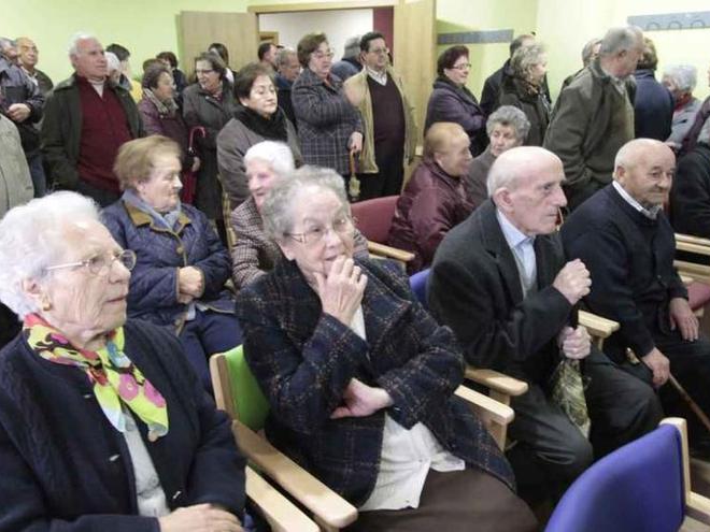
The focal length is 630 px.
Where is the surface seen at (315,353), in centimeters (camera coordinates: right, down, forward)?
(-9, 19, 137)

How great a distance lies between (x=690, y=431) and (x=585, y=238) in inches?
33.8

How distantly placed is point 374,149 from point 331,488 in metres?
3.02

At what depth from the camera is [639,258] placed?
2.26m

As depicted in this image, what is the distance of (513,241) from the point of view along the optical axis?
1.92 metres

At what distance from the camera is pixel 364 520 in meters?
1.42

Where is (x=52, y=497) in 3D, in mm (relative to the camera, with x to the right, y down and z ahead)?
(-521, 397, 1067)

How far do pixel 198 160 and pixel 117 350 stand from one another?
3238 mm

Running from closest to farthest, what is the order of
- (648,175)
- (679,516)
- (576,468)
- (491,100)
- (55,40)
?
(679,516) < (576,468) < (648,175) < (491,100) < (55,40)

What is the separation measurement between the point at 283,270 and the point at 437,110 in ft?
9.77

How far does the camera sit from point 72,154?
3.13 m

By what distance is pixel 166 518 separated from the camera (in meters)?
1.15

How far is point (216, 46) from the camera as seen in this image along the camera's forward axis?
5642 millimetres

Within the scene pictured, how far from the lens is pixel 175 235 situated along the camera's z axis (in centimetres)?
226

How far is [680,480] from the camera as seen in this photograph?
1.25 metres

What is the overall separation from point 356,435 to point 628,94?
2.97 m

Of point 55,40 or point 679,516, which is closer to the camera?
point 679,516

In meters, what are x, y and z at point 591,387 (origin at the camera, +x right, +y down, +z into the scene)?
(0.77, 0.40, 2.09)

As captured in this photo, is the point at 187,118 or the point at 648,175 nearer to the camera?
the point at 648,175

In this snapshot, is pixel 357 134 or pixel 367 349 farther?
pixel 357 134

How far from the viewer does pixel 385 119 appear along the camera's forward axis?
13.5ft

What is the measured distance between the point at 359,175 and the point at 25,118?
199 centimetres

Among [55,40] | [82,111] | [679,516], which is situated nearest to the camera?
[679,516]
